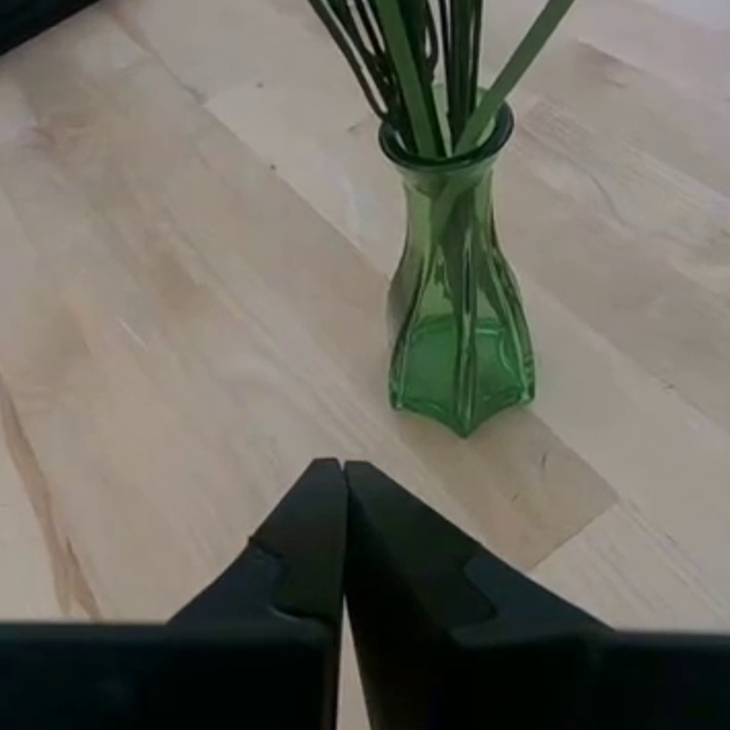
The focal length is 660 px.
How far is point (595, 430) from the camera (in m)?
0.255
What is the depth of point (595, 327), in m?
0.280
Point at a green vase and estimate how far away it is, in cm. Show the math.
Pixel: (465, 356)
Endpoints: (395, 274), (511, 270)
Apparent size = sqrt((511 - 395)^2 + (274 - 270)^2) = 116 px
True size ≈ 4.0 cm
Distance = focal length * true size / apparent size = 660 * 4.0 / 116 = 22.8 cm
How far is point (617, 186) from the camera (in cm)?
31.8
